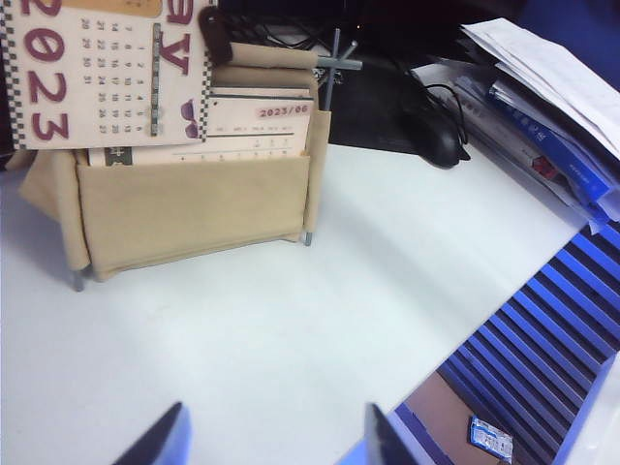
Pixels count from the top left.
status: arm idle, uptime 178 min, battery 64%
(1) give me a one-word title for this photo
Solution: desktop
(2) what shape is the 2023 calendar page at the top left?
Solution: roughly rectangular
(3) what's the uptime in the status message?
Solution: the uptime is 178 min.
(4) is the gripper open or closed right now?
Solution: the gripper is open, with a gap between its two fingers.
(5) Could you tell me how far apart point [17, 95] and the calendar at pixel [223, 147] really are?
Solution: 13.0 centimeters
